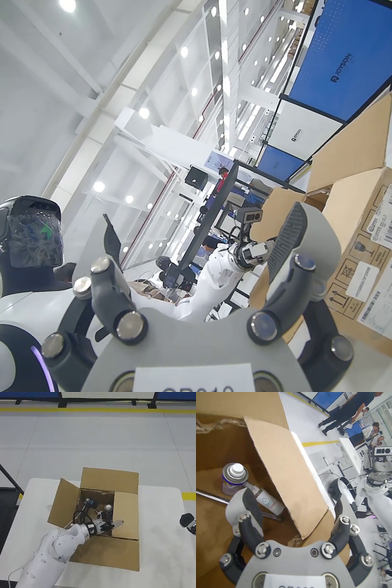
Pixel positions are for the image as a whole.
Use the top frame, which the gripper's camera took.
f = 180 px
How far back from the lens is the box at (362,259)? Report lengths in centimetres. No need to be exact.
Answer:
22
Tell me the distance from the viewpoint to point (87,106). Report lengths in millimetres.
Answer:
3649
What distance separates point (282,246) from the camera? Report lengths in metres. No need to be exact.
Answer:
0.09
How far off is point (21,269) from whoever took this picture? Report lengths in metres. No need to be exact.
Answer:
0.41
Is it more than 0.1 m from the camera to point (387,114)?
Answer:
yes
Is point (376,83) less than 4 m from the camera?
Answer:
yes
